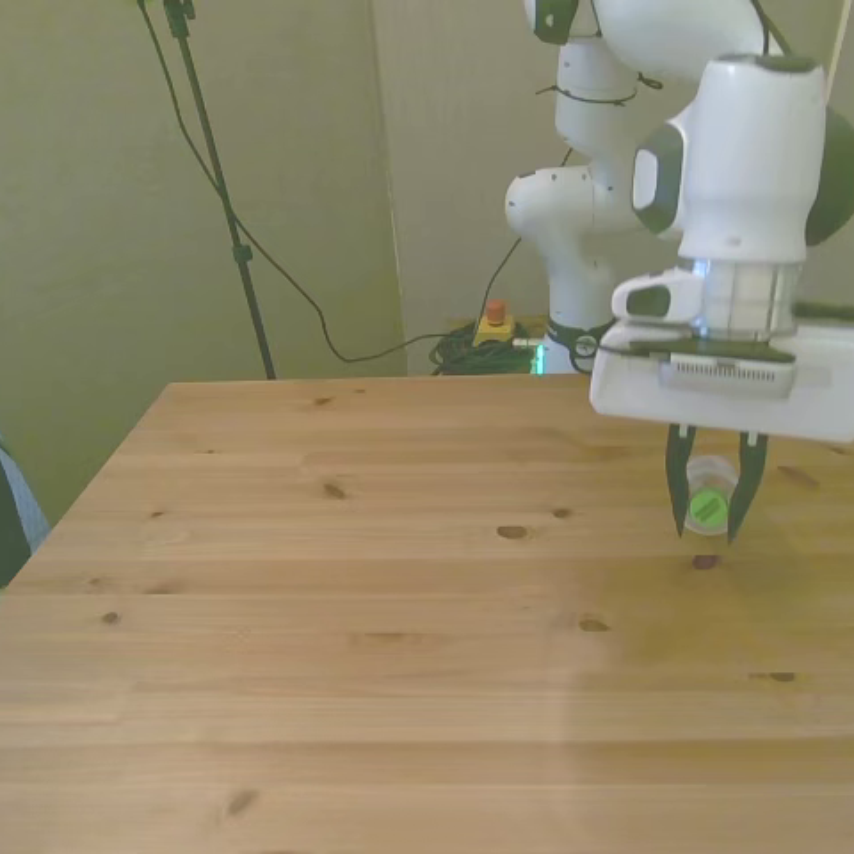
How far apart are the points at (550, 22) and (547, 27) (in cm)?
0.8
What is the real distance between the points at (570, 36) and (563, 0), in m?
0.049
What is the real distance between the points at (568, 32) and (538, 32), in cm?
3.5
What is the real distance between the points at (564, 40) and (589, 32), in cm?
3.0
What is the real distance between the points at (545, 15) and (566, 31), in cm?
3.1
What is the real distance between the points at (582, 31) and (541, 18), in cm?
4.9
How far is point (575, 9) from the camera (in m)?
0.768
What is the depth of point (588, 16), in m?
0.773
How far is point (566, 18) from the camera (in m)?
0.769
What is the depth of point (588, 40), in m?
0.806
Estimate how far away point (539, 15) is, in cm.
77.8
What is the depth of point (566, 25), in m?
0.780
